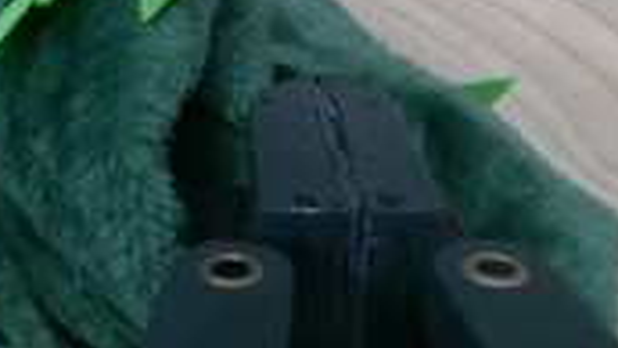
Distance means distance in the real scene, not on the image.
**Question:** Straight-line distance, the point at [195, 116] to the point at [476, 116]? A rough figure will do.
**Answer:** around 2 inches

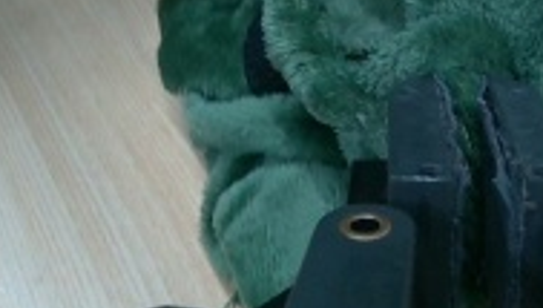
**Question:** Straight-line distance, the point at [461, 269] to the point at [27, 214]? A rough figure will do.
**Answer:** around 6 inches

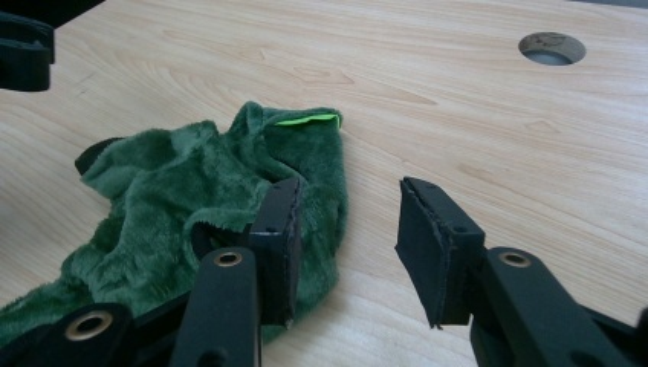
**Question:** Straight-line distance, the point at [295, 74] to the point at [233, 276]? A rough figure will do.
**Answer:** around 10 inches

